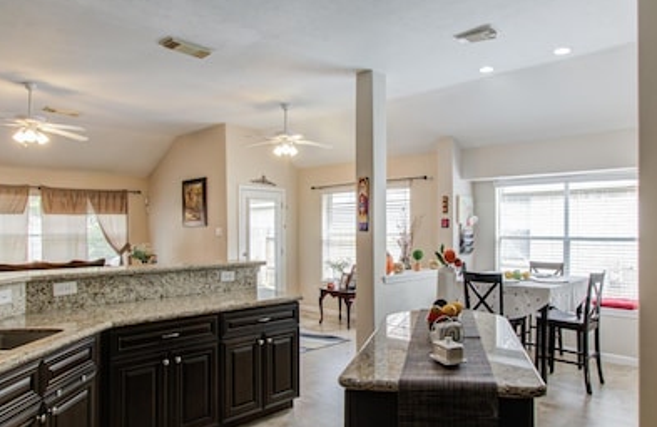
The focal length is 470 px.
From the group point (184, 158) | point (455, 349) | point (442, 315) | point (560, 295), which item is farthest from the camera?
point (184, 158)

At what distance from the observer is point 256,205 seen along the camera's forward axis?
7.54m

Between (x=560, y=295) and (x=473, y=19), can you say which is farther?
(x=560, y=295)

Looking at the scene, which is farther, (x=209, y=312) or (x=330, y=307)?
(x=330, y=307)

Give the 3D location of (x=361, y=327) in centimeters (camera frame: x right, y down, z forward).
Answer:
(35, 112, 456)

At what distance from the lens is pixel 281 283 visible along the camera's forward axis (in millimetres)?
7958

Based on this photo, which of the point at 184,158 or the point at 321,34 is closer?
the point at 321,34

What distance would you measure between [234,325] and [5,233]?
6.12 meters

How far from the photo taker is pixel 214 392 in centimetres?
327

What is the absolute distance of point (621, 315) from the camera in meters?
4.74

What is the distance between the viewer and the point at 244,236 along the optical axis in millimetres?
7149

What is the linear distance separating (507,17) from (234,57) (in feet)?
7.67

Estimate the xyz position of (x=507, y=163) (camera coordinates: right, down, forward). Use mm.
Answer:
(2313, -636, 5858)

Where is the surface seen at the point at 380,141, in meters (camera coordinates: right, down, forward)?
(0.53, -0.70, 4.61)

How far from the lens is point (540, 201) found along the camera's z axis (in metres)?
5.79

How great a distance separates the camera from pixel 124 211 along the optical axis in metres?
8.74

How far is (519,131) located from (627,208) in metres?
1.52

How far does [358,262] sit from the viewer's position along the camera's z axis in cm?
462

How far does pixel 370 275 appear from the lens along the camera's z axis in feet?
14.7

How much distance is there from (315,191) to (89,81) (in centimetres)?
381

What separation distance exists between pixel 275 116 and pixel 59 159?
153 inches

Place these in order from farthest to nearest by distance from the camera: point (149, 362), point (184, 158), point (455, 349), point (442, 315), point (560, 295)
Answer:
1. point (184, 158)
2. point (560, 295)
3. point (149, 362)
4. point (442, 315)
5. point (455, 349)

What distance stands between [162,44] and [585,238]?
491cm
